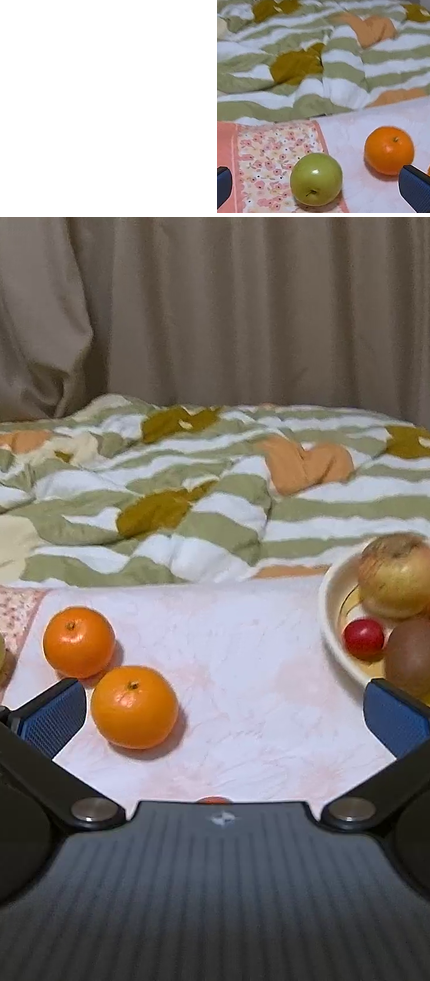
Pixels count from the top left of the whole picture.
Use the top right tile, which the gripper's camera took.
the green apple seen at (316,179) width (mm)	52
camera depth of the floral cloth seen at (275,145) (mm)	335
